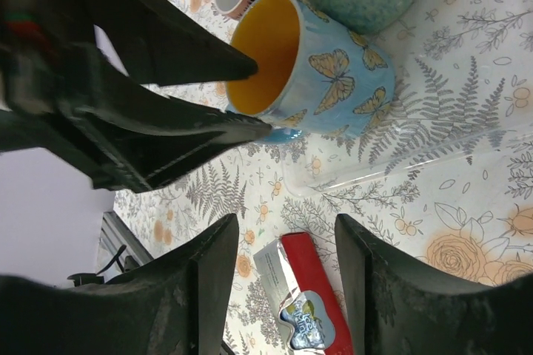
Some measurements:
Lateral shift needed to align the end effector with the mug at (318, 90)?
right 2.1 centimeters
